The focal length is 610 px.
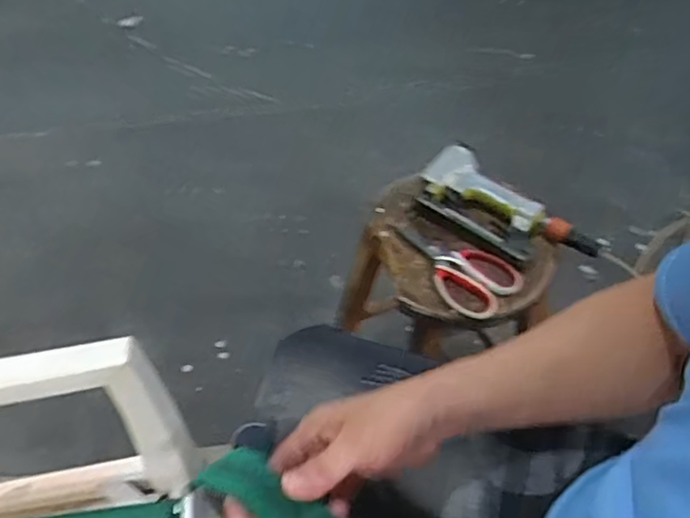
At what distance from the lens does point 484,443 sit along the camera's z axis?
1.706 ft

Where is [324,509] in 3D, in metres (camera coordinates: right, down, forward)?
(-0.015, 0.186, 0.452)

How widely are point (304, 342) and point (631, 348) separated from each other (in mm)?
325

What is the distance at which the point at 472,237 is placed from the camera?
77.7cm

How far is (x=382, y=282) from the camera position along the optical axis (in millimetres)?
1060

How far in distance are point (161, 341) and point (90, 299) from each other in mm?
175

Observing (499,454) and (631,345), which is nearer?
(631,345)

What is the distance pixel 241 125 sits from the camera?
156.0 centimetres

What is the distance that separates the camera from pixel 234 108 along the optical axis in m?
1.57

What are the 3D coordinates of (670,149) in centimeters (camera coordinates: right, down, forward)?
(81.5, -27.5, 152.3)

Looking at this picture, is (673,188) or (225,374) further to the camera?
(673,188)

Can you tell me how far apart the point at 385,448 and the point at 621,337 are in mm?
200

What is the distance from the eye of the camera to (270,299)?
132.9 cm

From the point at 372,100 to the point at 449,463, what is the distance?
1.46 m

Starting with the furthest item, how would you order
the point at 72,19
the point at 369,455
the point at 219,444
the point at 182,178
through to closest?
the point at 72,19 > the point at 182,178 > the point at 219,444 > the point at 369,455

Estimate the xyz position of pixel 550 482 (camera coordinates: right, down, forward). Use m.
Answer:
(0.170, 0.185, 0.503)

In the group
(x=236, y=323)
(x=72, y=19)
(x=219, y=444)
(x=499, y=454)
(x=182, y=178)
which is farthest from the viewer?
(x=72, y=19)

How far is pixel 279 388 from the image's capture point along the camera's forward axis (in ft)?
2.03

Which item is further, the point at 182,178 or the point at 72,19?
the point at 72,19

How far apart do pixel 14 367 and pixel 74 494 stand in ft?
0.67

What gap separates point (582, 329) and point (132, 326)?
1.07 m

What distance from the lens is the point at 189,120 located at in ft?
5.12

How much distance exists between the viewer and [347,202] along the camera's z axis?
157.9 cm
